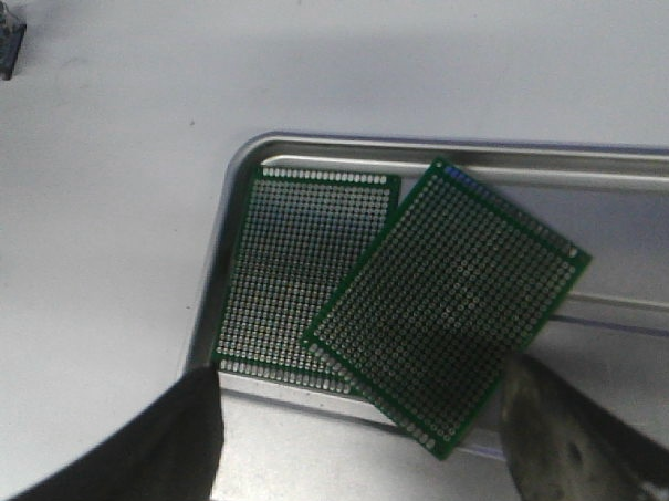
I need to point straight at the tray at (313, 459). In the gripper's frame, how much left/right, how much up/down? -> left by 16 mm; down by 59 mm
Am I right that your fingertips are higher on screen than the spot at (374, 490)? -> yes
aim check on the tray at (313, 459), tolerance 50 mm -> no
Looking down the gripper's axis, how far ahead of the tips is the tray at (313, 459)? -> 51 mm
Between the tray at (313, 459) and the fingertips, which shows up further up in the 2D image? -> the fingertips
